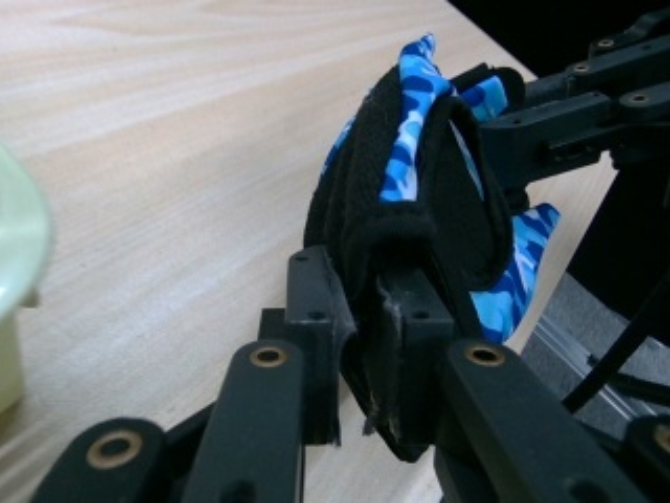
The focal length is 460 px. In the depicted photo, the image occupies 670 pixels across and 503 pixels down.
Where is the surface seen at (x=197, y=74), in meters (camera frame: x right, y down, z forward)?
(-0.071, -0.091, 0.229)

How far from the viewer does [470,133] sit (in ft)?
0.408

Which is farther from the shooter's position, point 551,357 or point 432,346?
point 551,357

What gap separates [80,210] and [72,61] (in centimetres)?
8.4

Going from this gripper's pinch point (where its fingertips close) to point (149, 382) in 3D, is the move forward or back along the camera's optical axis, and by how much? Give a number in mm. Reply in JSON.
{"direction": "forward", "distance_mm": 25}

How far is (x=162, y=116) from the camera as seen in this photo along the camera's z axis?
0.665ft

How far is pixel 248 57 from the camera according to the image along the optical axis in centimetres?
25.7

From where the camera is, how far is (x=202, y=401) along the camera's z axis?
0.468 feet

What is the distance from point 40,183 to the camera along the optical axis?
0.159 metres

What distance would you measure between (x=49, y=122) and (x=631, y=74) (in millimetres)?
221

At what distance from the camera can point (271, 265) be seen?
0.184 meters

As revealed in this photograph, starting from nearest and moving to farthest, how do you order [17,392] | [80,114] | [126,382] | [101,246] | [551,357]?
[17,392] → [126,382] → [101,246] → [80,114] → [551,357]

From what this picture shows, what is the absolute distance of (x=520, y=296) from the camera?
0.427 ft

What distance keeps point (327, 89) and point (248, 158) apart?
0.090 m

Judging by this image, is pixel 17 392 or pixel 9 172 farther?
pixel 17 392

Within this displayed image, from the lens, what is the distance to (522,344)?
22.1 centimetres

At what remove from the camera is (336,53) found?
30.2cm

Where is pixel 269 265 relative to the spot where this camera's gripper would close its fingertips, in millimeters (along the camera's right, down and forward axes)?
(-31, -2, 69)

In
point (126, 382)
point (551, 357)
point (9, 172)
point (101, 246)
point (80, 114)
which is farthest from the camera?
point (551, 357)

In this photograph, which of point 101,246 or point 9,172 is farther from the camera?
point 101,246

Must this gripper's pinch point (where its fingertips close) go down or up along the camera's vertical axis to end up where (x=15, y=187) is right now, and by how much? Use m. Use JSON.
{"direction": "up", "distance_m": 0.017}

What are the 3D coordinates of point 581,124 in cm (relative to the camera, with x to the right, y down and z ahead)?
(7.8, -4.0, 14.8)

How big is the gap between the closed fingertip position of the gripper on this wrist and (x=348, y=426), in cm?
7.1

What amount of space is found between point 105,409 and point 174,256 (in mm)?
58

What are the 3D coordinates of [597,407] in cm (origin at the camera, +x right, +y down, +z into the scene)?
(67.8, 40.4, 120.2)

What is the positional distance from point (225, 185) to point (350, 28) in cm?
20.0

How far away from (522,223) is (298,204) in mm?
98
